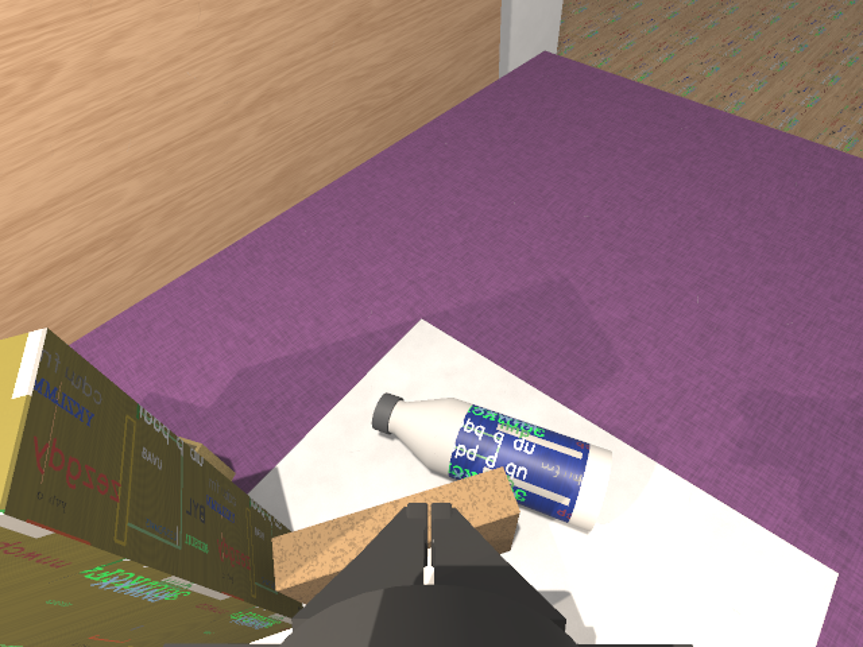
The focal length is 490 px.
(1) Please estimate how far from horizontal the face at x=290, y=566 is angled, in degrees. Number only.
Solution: 0
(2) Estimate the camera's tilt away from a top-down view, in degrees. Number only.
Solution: 37
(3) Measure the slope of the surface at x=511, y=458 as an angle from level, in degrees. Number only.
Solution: 22
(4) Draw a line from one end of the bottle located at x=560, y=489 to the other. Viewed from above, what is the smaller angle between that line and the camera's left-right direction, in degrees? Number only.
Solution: 23
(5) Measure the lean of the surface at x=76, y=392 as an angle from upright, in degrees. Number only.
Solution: 0
